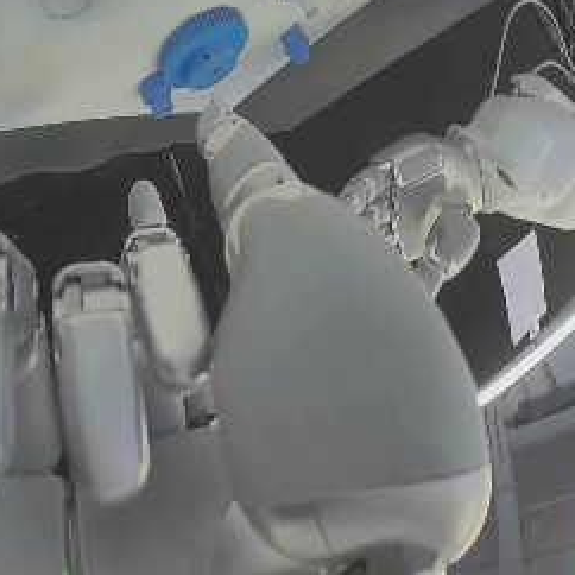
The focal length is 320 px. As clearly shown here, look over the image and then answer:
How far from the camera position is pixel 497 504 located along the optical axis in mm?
2135

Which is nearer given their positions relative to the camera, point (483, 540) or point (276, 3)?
point (276, 3)

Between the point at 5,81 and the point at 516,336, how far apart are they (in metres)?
1.55

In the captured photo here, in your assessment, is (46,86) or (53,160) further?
(53,160)

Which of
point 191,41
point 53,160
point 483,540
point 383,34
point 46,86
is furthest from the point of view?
point 483,540

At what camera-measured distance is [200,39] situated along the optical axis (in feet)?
0.53

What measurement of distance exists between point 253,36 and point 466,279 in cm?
115.7

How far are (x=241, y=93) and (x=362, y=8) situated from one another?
15.4 centimetres

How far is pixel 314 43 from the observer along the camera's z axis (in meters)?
0.30

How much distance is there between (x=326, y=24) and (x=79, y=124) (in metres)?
0.24

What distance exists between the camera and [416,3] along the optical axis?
1.089 feet

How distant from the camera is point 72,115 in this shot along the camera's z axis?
169 mm

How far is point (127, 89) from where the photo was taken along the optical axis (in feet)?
0.61

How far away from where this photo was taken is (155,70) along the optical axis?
0.19m

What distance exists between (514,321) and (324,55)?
4.096ft

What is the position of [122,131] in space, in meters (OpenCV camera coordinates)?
(-0.146, -0.109, 0.246)

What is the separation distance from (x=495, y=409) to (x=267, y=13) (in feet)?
11.22

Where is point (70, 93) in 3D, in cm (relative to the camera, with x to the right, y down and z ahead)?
(-12.9, -9.1, 14.8)

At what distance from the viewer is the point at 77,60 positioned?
126 millimetres

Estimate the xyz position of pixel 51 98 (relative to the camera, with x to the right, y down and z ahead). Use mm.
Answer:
(-135, -85, 138)

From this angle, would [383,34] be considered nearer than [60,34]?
No

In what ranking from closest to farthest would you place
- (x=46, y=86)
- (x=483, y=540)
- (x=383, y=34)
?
(x=46, y=86) < (x=383, y=34) < (x=483, y=540)

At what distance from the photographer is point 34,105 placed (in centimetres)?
13.3
